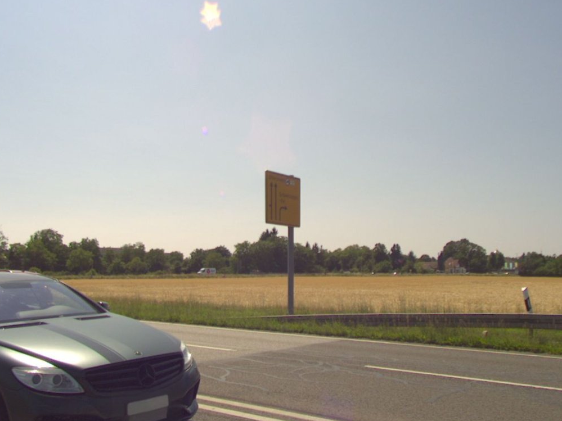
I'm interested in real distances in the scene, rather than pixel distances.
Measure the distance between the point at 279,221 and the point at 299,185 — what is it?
1.85 metres

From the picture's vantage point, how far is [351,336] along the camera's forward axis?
13.4 meters

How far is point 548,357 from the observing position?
10.6m

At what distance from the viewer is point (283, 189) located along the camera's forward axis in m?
20.5

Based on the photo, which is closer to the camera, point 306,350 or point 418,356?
point 418,356

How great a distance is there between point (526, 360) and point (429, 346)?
7.83 feet

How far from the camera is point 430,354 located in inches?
417

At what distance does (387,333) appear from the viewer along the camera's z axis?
1325 centimetres

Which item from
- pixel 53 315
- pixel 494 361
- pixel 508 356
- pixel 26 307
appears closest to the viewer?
pixel 53 315

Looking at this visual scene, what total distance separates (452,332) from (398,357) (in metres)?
2.93

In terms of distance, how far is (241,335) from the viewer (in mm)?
14113

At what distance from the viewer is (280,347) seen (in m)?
11.6

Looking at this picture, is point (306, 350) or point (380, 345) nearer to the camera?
point (306, 350)

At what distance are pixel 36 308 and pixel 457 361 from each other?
6.88 m

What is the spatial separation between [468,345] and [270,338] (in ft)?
14.7

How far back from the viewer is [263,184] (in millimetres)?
19089

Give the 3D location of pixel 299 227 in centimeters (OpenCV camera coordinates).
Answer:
(64, 64, 2100)

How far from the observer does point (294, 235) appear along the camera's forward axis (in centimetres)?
2070

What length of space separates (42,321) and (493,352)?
29.2 ft

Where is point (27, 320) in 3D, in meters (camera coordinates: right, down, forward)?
(-2.66, 1.11, 5.62)

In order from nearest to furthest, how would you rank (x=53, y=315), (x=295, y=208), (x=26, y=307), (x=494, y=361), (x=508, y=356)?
(x=53, y=315), (x=26, y=307), (x=494, y=361), (x=508, y=356), (x=295, y=208)

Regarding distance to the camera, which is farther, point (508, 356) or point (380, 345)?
point (380, 345)

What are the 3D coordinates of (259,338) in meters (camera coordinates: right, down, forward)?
(-0.52, 3.00, 13.42)
